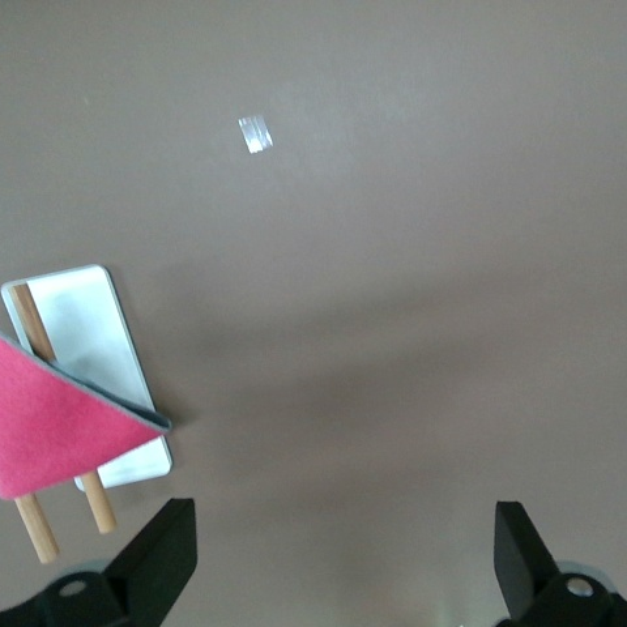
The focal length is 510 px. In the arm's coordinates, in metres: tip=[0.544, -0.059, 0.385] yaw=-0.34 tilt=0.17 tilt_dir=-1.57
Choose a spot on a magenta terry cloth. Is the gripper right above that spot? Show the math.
Magenta terry cloth: pixel (41, 430)
Where the gripper would land: (348, 287)
Offset right in the image ≈ -0.263 m
Offset up in the image ≈ -0.089 m
Image right, in the arm's axes = (cos(yaw), sin(yaw)) = (cos(-0.34), sin(-0.34)) = (0.943, -0.333)
Image up, in the arm's axes = (-sin(yaw), cos(yaw)) = (0.333, 0.943)
Move = offset right × image right + offset up × image up = -0.263 × (0.943, -0.333) + (-0.089) × (0.333, 0.943) = (-0.278, 0.004) m
Target = tip + move = (0.544, -0.059) + (-0.278, 0.004) = (0.266, -0.055) m
Distance to move = √((-0.278)² + 0.004²) = 0.278 m
Lined up (within 0.02 m)? 0.278 ≥ 0.02, so no
